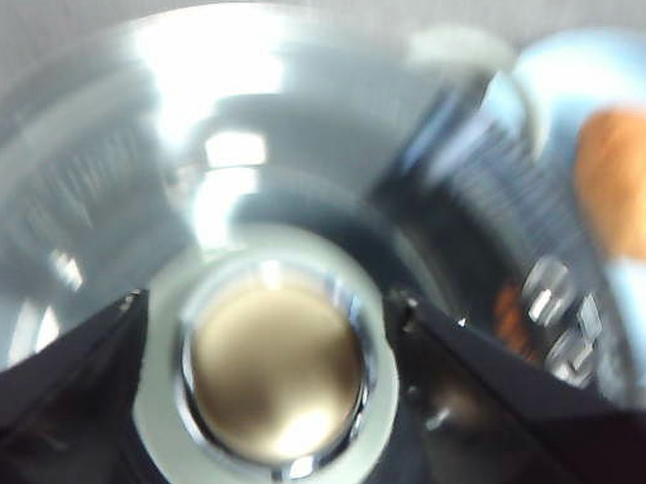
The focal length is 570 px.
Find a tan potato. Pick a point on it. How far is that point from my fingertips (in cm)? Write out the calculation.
Where the fingertips would meet: pixel (268, 304), depth ≈ 13.3 cm
Tan potato: pixel (620, 156), depth ≈ 32.0 cm
Ahead = object depth - fingertip depth = 32.0 - 13.3 = 18.7 cm
Right of the fingertips ≈ 19.5 cm
Down from the fingertips ≈ -4.5 cm
Straight-line distance = sqrt(ahead^2 + right^2 + down^2) = sqrt(18.7^2 + 19.5^2 + (-4.5)^2) = 27.4 cm
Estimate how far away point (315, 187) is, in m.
0.243
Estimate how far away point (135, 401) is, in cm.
13.6
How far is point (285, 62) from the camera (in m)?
0.221
